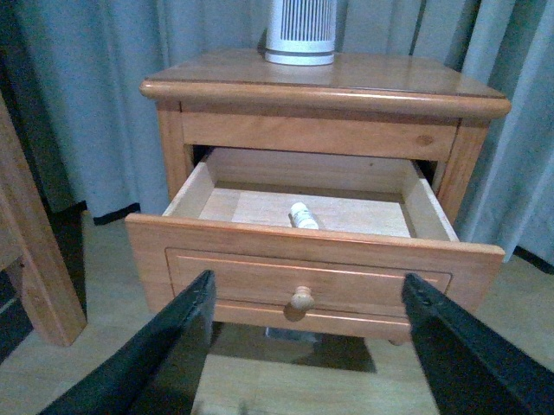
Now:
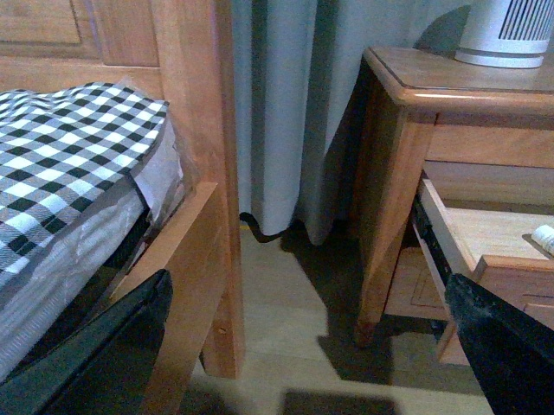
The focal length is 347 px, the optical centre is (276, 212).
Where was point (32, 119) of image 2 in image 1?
out of view
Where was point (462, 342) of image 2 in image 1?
on the gripper
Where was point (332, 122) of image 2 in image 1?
hidden
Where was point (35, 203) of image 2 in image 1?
out of view
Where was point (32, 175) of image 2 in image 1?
out of view
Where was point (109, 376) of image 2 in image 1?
on the gripper
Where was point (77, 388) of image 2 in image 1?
on the gripper
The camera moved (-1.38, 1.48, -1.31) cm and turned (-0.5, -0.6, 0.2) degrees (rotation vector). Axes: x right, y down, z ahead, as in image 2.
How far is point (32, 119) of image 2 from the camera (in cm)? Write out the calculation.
Same point in image 1: out of view, so can't triangulate
Estimated depth ~ 27.1 cm
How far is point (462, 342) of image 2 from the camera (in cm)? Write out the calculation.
Same point in image 1: it moves with the camera, so can't triangulate
Estimated depth ~ 9.4 cm
